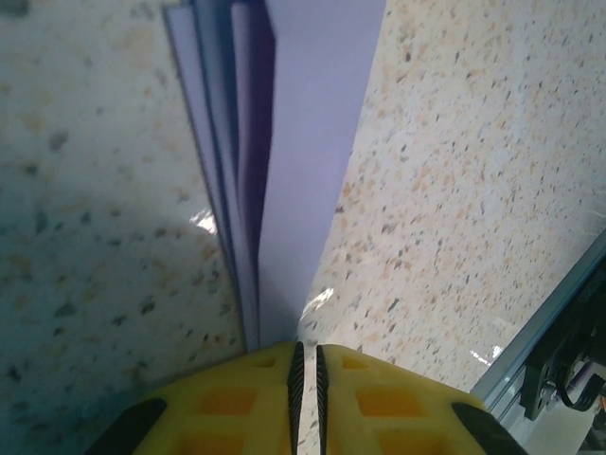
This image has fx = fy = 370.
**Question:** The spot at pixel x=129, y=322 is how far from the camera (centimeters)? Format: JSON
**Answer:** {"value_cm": 6.4}

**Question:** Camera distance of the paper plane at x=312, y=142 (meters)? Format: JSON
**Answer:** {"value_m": 0.071}

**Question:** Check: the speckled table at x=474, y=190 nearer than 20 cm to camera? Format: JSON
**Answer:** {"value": true}

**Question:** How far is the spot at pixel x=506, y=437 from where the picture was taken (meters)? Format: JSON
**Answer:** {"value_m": 0.053}

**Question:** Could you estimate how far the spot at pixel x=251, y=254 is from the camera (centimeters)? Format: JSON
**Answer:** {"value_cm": 7.5}

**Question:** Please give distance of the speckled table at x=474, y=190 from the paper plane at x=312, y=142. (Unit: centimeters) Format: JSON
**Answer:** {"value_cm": 8.5}

